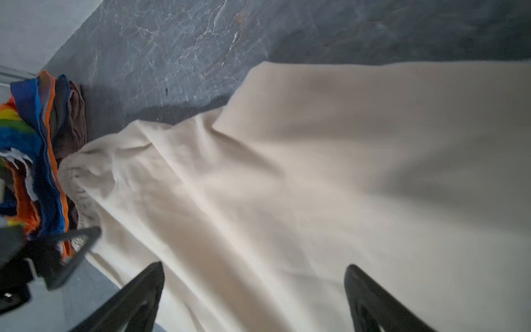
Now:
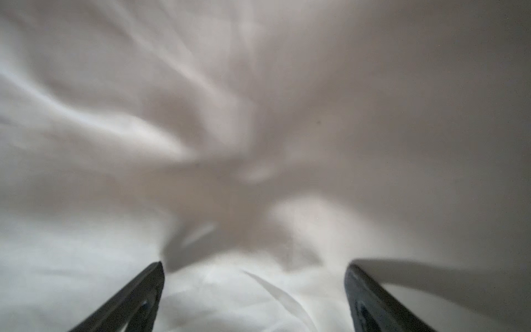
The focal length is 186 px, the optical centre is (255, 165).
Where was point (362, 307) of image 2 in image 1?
on the gripper
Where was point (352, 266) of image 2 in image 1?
on the gripper
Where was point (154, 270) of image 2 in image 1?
on the gripper
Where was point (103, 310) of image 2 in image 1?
on the gripper
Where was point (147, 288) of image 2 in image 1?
on the gripper
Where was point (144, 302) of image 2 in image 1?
on the gripper
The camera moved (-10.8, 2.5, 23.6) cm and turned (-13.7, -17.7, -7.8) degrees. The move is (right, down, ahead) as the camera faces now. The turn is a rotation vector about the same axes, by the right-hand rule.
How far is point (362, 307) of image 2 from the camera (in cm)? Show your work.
Match in image 1: it moves with the camera, so can't triangulate
Estimated depth ≈ 8.2 cm
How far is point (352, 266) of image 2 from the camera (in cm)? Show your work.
Match in image 1: it moves with the camera, so can't triangulate
Estimated depth ≈ 9.0 cm
